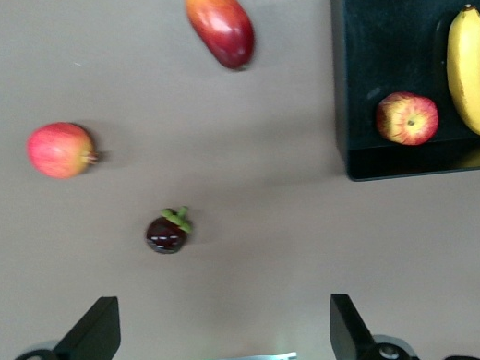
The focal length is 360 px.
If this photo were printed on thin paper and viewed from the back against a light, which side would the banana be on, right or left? left
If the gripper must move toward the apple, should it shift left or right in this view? right
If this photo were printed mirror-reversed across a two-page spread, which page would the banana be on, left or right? left
